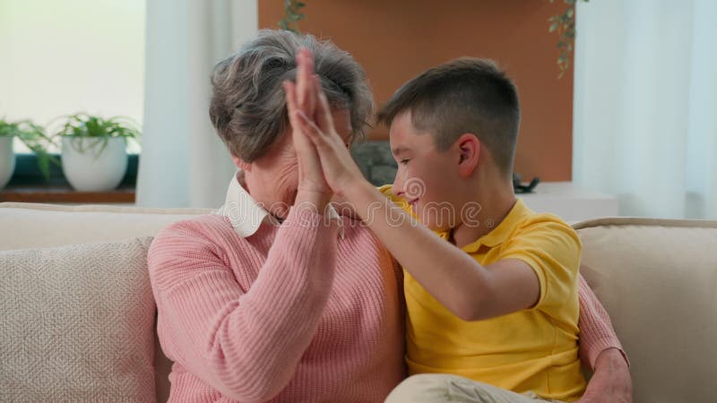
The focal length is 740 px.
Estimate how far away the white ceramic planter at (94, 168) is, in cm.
332.8
